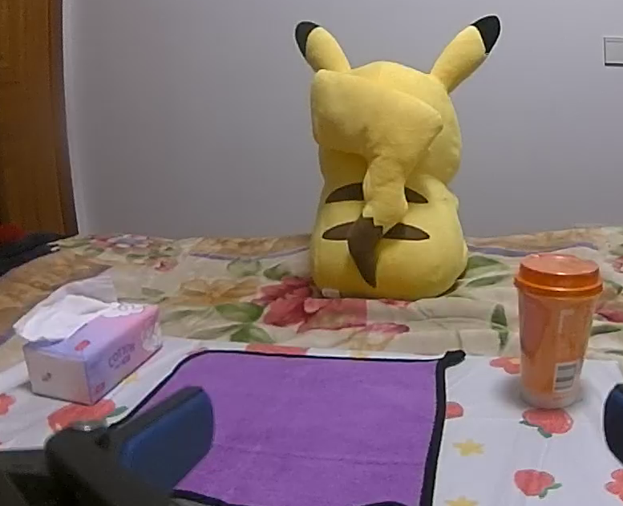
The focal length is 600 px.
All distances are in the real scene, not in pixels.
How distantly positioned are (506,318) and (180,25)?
61.32 inches

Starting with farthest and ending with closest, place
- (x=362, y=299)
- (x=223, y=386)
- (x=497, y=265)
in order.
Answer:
(x=497, y=265)
(x=362, y=299)
(x=223, y=386)

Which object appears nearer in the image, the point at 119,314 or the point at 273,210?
the point at 119,314

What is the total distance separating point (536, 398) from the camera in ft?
1.64

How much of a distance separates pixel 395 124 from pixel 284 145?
1.12 meters

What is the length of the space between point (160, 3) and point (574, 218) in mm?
1529

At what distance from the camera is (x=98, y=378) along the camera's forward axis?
0.56 meters

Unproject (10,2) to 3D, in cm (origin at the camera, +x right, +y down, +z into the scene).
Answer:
(-102.3, -80.1, 164.8)

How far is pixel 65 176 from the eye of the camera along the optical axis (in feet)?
6.69

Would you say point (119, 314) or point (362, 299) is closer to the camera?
point (119, 314)

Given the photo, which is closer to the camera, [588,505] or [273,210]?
[588,505]

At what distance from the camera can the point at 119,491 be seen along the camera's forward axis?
7.3 centimetres

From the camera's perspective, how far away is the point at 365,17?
1703mm

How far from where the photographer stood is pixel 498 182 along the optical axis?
1734mm

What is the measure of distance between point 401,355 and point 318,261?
0.890 feet

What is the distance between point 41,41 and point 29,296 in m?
1.34

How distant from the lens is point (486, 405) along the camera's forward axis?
0.51 m

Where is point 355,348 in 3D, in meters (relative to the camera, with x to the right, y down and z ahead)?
(0.051, 0.114, 0.704)

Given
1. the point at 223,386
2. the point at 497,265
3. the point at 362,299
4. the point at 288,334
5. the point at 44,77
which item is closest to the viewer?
the point at 223,386

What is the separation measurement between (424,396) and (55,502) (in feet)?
1.58

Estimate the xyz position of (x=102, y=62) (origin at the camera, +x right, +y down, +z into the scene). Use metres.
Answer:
(-0.766, -0.667, 1.957)

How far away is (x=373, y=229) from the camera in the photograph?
800 millimetres

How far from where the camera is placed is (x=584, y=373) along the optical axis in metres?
0.55
